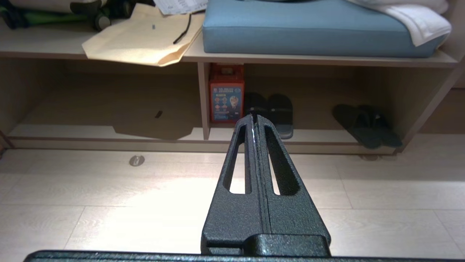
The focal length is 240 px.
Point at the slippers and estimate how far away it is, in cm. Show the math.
Position in the image: (367, 126)
Endpoints: (345, 104), (390, 146)
Size in the image = sqrt((390 - 345)^2 + (146 - 104)^2) = 62 px
Physical size: about 26.5 cm
Depth = focal length * physical size / size in the image = 240 * 26.5 / 62 = 102.6 cm
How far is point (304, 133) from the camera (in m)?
0.986
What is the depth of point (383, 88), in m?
1.056
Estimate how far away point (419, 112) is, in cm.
85.8
